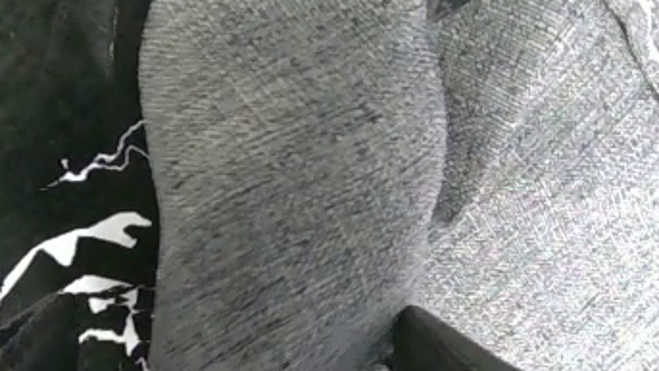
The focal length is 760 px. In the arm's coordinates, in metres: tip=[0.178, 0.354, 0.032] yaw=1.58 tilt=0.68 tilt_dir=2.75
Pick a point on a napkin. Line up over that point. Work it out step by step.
Napkin: at (285, 143)
Spot straight below the gripper: (227, 323)
Offset right in the picture ≈ 0.007 m
Offset up in the picture ≈ 0.037 m
Picture right, in the arm's axes = (cos(yaw), sin(yaw)) = (cos(1.58), sin(1.58)) = (-0.009, 1.000)
Picture up, in the arm's axes = (-sin(yaw), cos(yaw)) = (-1.000, -0.009)
Move = offset right × picture right + offset up × picture up = 0.007 × (-0.009, 1.000) + 0.037 × (-1.000, -0.009) = (-0.037, 0.007) m
Goal = tip + move = (0.178, 0.354) + (-0.037, 0.007) = (0.141, 0.361) m
Distance to move = √((-0.037)² + 0.007²) = 0.038 m
Already lined up (within 0.02 m)? 0.038 ≥ 0.02, so no
